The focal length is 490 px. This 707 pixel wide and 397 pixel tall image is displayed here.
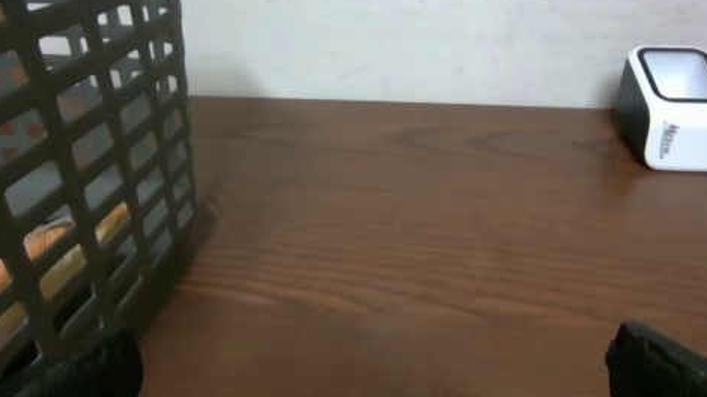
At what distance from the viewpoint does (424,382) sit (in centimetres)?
27.9

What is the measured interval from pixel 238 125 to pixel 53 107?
1.224 feet

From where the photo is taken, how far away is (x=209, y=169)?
484 mm

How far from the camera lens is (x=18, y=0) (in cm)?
16.8

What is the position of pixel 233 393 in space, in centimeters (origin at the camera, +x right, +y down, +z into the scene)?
(-6.6, 10.8, 27.8)

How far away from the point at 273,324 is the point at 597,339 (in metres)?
0.203

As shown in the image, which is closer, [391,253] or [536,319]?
[536,319]

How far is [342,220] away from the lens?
40.6 cm

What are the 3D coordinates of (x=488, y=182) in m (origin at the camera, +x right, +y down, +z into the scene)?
(0.125, -0.015, 0.447)

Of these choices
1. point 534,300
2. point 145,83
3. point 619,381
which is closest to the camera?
point 619,381

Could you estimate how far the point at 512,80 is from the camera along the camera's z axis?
1.877ft

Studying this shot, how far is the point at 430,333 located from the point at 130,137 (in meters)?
0.207

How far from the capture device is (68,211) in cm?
22.6

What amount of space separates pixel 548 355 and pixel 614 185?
0.717 ft

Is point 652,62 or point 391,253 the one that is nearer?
point 391,253

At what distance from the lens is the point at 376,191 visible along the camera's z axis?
17.33 inches

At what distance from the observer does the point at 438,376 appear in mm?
282

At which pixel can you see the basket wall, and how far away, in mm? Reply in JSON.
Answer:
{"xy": [53, 133], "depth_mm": 195}
